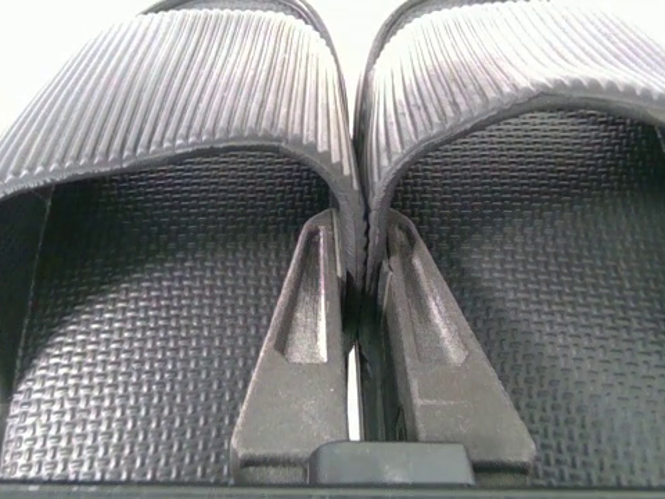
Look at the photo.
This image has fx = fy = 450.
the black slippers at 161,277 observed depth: 4.8 in
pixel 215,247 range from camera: 5.0 in
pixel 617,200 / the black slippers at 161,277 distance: 5.0 in
